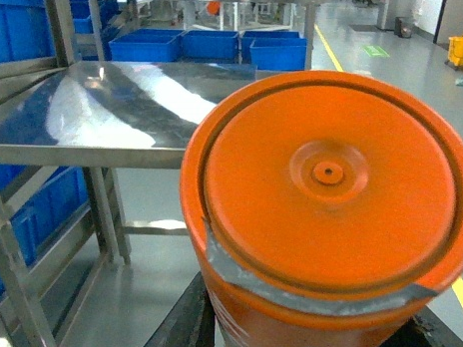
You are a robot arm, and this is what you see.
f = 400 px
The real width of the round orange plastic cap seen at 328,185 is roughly 4.0 cm.
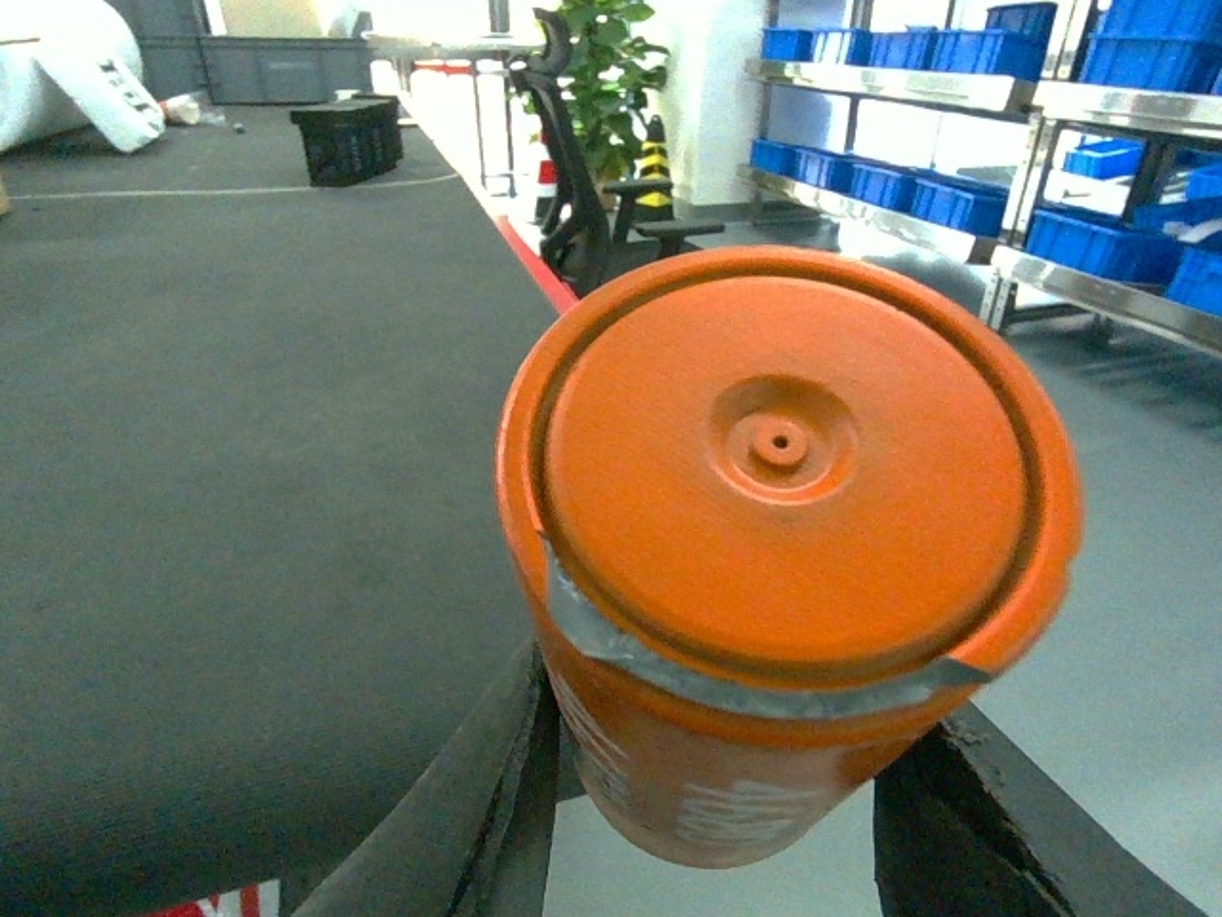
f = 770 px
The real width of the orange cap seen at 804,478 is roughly 4.5 cm.
